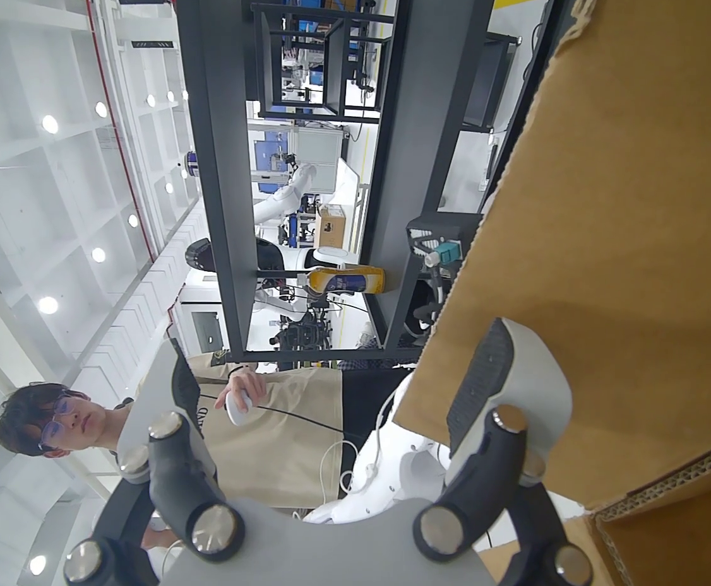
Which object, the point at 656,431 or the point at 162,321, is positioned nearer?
the point at 656,431

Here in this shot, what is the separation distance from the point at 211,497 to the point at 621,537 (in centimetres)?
20.6

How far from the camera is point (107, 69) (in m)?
3.859

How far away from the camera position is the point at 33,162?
130.50 inches

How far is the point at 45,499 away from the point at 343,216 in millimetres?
5489

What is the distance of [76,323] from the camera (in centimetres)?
394.3

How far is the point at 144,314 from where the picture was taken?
174.95 inches

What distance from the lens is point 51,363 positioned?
3579 millimetres

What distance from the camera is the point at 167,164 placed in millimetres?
5051

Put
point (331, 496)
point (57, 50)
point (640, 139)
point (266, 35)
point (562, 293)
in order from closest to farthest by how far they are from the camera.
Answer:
point (640, 139) < point (562, 293) < point (331, 496) < point (266, 35) < point (57, 50)

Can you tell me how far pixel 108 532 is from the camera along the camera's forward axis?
0.062 m

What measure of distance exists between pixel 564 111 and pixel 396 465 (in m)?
0.291

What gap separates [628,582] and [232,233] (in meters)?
0.564

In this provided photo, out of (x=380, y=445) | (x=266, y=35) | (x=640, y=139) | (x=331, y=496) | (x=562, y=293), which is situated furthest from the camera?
(x=266, y=35)

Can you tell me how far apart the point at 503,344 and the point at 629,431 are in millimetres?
87

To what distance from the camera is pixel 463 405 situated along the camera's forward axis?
0.090 meters

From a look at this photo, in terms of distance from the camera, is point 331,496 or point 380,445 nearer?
point 380,445

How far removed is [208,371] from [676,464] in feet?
2.716

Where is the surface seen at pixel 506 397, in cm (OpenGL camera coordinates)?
(3.9, -2.8, -7.8)

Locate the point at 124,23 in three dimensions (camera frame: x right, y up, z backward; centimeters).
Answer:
(-294.0, 345.5, -358.8)

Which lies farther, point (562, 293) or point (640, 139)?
point (562, 293)

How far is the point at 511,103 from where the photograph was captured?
4.461ft

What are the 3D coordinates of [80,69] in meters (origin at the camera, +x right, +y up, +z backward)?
(-3.733, 3.062, -3.809)
